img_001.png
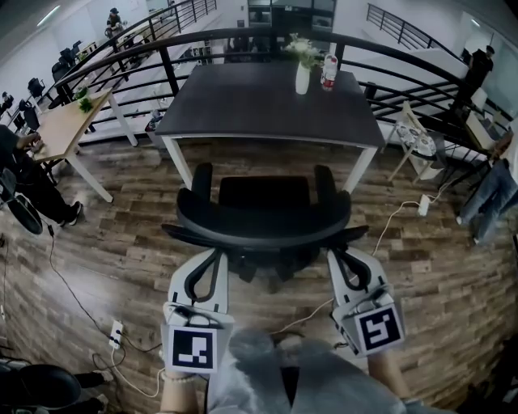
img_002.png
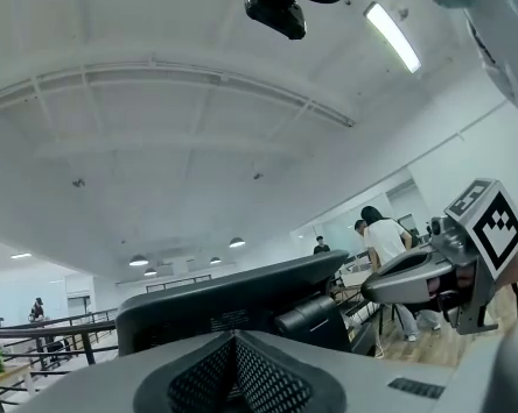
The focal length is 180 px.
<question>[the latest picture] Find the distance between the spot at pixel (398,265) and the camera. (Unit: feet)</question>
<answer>Measured from the camera, the spot at pixel (398,265) is 0.6 ft away.</answer>
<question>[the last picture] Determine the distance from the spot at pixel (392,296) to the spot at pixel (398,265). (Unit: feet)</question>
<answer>Between the spot at pixel (392,296) and the spot at pixel (398,265), the distance is 0.2 ft.</answer>
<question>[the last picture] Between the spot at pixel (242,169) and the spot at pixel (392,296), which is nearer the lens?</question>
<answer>From the camera's viewpoint, the closer of the spot at pixel (392,296) and the spot at pixel (242,169) is the spot at pixel (392,296).</answer>
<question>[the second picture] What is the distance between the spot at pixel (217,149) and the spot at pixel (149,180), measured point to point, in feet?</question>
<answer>The real-world distance between the spot at pixel (217,149) and the spot at pixel (149,180) is approximately 4.6 ft.</answer>
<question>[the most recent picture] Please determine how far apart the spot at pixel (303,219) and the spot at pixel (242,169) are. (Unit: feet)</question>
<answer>In the real scene, the spot at pixel (303,219) and the spot at pixel (242,169) are separated by 6.3 ft, point to point.</answer>
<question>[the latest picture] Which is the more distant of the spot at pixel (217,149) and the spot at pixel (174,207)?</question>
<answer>Comparing the spot at pixel (217,149) with the spot at pixel (174,207), the object at greater depth is the spot at pixel (174,207).</answer>
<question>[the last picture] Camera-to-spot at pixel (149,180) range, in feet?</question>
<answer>From the lens, the spot at pixel (149,180) is about 10.0 ft away.</answer>
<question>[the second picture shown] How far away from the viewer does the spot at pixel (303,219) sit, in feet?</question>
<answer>The camera is separated from the spot at pixel (303,219) by 14.5 ft.</answer>
